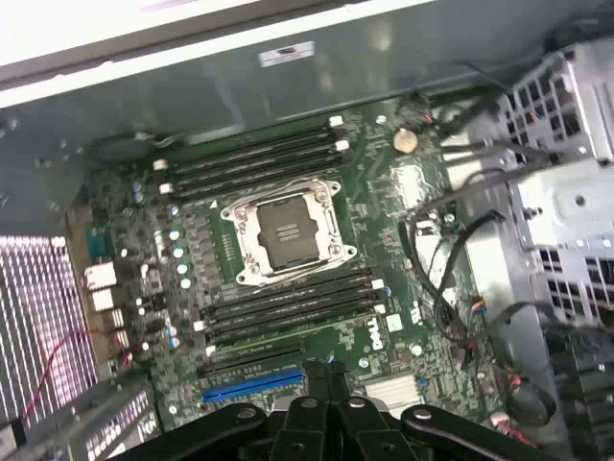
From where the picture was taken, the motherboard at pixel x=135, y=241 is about 32.4 centimeters away.
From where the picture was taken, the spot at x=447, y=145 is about 32.5 centimeters away.
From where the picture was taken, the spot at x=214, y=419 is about 9.5 centimeters away.
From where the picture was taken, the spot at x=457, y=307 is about 31.9 centimeters away.
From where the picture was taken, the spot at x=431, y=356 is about 31.8 centimeters away.
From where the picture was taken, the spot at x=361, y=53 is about 21.7 centimeters away.
